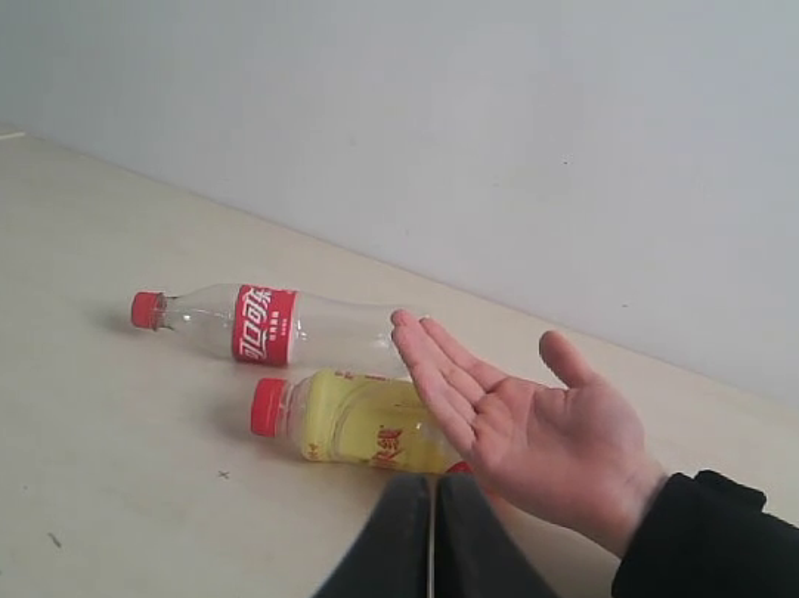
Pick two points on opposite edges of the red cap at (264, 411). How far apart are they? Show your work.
Real size: about 4.0 cm
Edges: (260, 435), (272, 379)
Size in the image = sqrt((272 - 260)^2 + (435 - 379)^2) = 57 px
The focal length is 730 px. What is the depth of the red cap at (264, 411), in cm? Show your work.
Distance from the camera = focal length * real size / size in the image = 730 * 4.0 / 57 = 51.2 cm
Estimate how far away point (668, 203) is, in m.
0.667
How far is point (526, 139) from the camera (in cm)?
70.3
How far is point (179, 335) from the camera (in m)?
0.635
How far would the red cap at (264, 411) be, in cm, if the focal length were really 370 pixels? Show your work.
Distance from the camera = focal length * real size / size in the image = 370 * 4.0 / 57 = 26.0 cm
